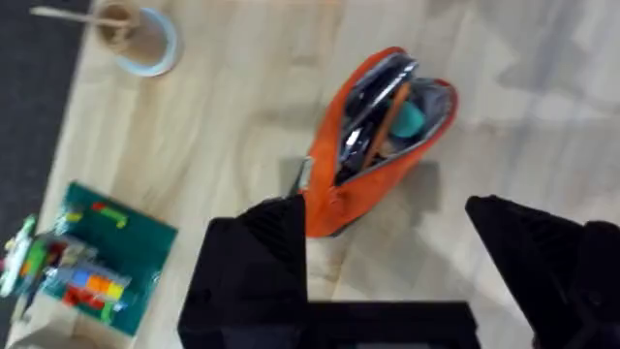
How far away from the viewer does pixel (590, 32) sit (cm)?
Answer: Its depth is about 40.7 cm.
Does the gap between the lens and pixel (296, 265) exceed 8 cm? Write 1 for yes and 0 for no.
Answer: 1
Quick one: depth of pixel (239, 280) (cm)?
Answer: The depth is 11.3 cm.
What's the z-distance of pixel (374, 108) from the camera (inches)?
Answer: Depth: 15.3 in.
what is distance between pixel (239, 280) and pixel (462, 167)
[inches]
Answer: They're about 14.9 in apart.
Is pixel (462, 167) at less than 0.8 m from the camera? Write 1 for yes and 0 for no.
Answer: 1
